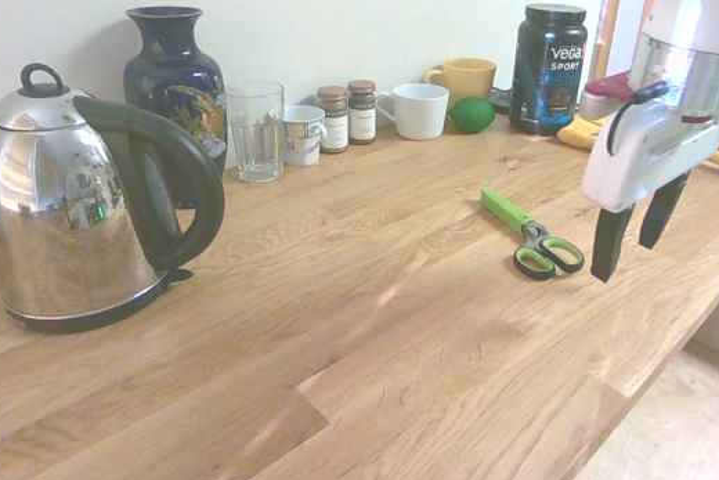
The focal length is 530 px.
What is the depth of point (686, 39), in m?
0.40
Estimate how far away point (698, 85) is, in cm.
40.6
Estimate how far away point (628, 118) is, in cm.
39.9
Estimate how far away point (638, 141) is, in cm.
39.6
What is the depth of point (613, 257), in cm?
49.0
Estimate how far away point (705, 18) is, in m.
0.39
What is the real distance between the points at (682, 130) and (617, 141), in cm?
8.8
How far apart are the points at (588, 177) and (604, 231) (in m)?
0.08
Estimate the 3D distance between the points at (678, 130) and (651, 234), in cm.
15.1
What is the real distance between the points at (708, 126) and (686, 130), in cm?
4.7
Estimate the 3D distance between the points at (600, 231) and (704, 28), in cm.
19.1
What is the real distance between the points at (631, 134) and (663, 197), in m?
0.17
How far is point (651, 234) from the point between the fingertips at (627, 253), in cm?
4.1
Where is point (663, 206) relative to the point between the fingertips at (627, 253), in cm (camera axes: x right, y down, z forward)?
3.6, -4.8, -0.1
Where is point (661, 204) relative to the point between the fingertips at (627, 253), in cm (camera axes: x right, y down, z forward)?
3.5, -5.0, 0.0
